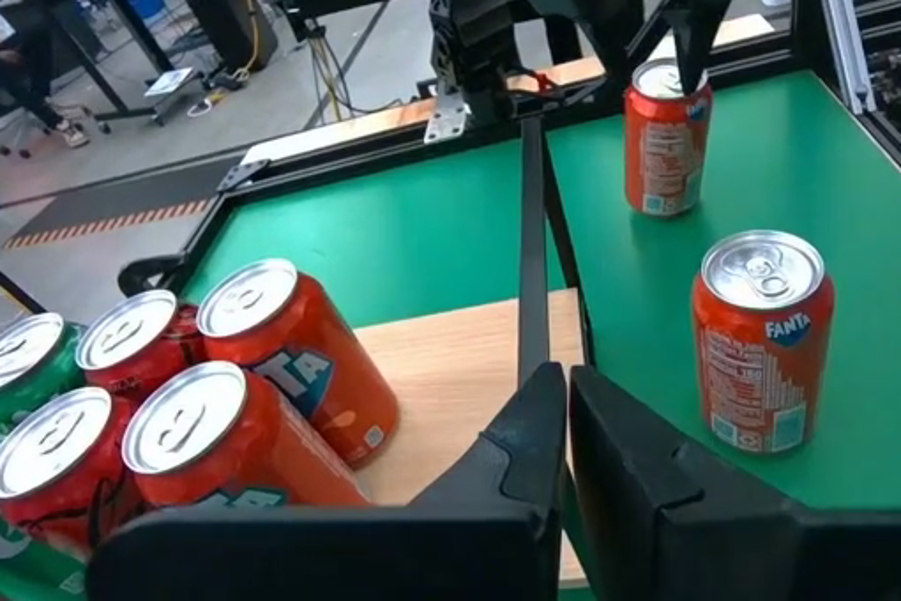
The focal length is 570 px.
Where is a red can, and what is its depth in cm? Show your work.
Location: (668, 114)
Opposite edges: (668, 59), (668, 214)
Apparent size = 214 − 59 = 155 px
Real size ≈ 12.5 cm
Distance from the camera = focal length × real size / apparent size = 570 × 12.5 / 155 = 46.0 cm
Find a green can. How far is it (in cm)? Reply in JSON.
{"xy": [23, 370], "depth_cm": 29.5}
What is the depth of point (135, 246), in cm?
262.0
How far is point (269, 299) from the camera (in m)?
0.28
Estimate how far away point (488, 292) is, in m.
0.50
